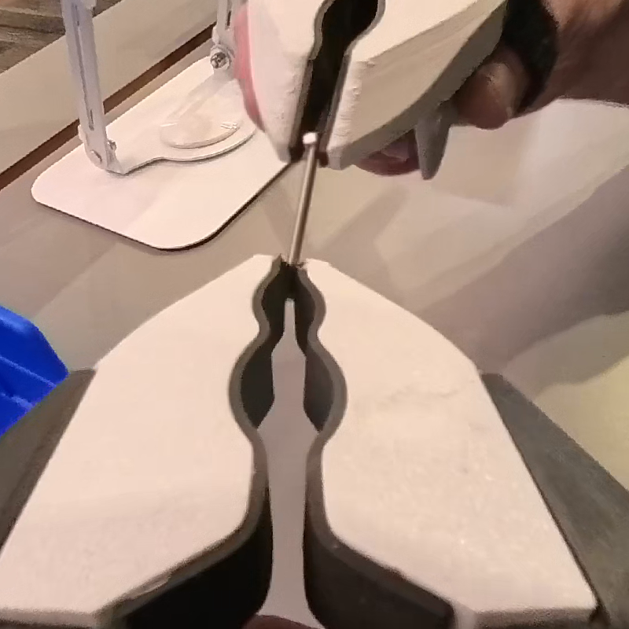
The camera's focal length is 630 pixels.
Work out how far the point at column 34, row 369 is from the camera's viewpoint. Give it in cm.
21.4
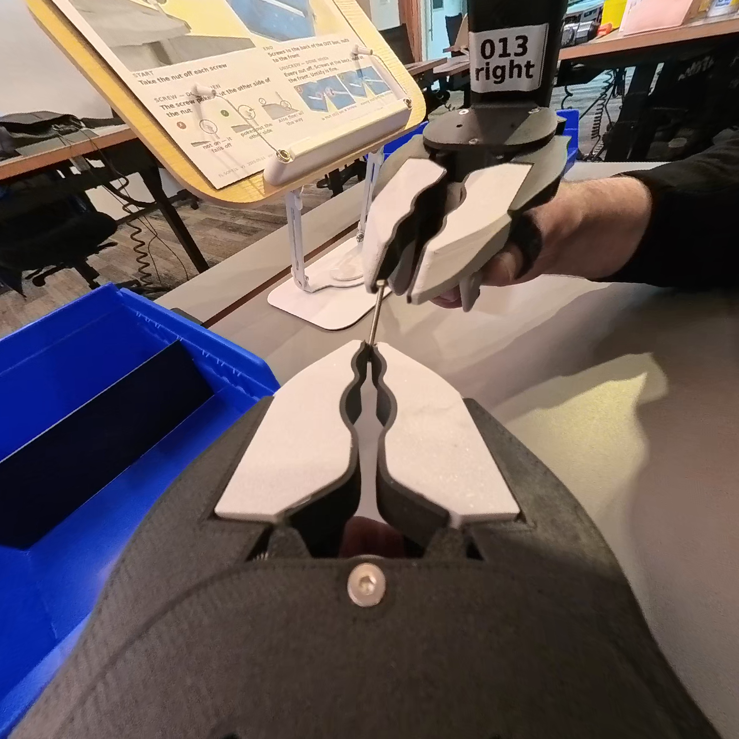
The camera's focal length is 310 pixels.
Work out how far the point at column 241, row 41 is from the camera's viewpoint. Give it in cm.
29.8
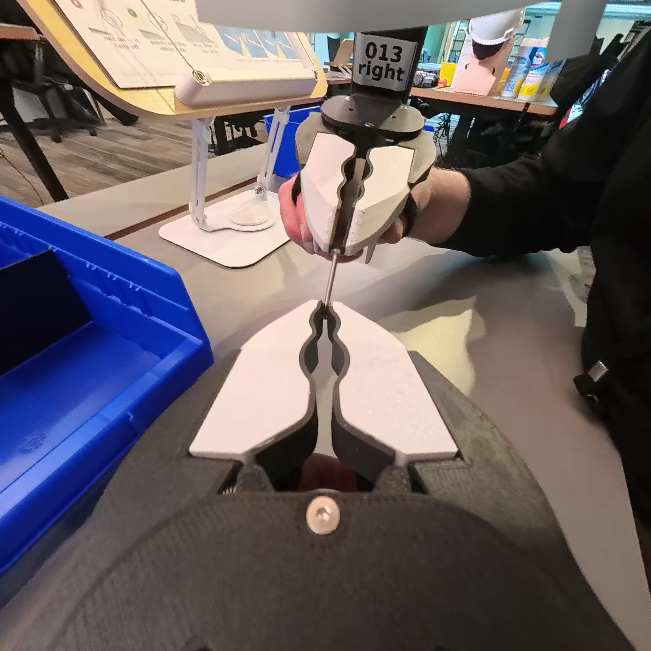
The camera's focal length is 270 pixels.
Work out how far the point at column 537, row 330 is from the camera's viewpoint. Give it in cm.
30.4
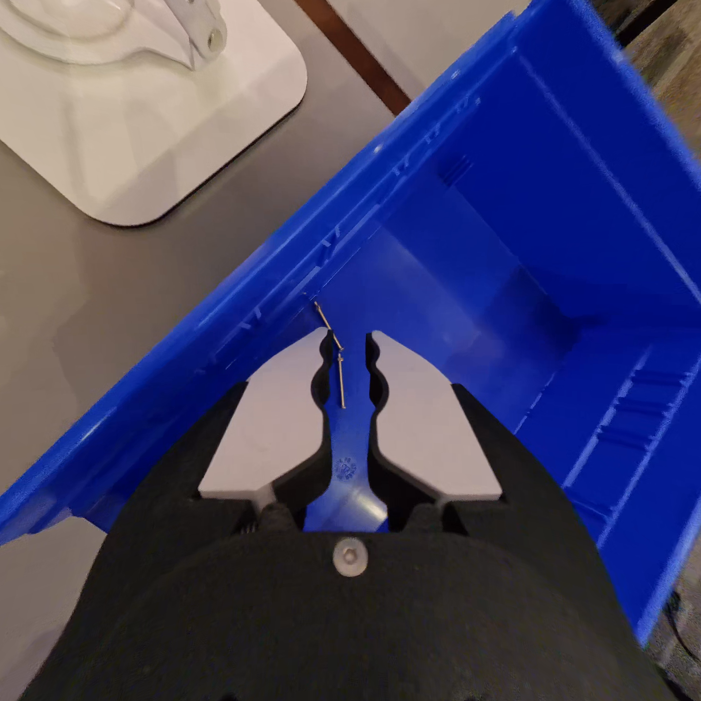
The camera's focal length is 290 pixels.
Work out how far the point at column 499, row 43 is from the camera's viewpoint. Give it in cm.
11.7
